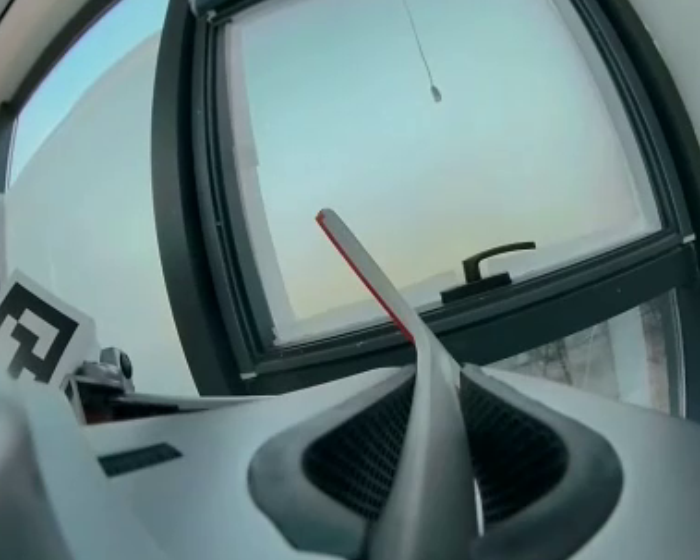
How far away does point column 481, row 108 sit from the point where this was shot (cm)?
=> Point column 481, row 108 sits about 41.2 centimetres away.
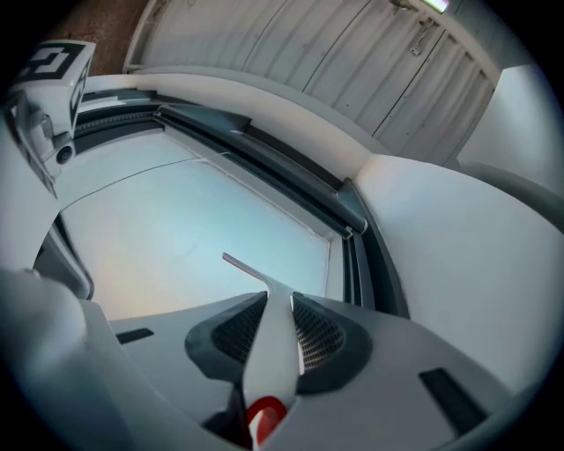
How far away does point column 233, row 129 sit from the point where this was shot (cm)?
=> Point column 233, row 129 sits about 77.5 centimetres away.
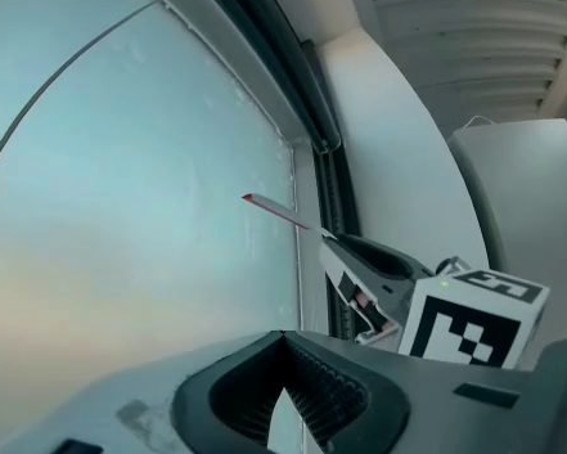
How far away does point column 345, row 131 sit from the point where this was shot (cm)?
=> Point column 345, row 131 sits about 51.1 centimetres away.
